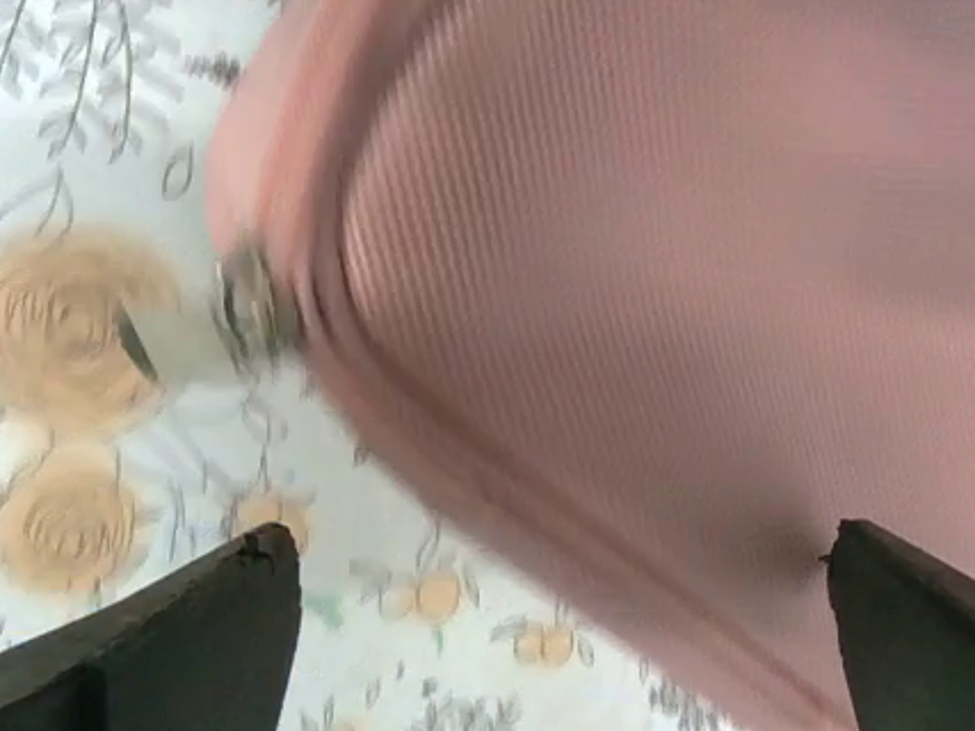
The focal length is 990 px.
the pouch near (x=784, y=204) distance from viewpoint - 139 millimetres
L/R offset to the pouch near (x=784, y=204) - Right: 31 millimetres
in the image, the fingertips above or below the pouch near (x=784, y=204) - Below
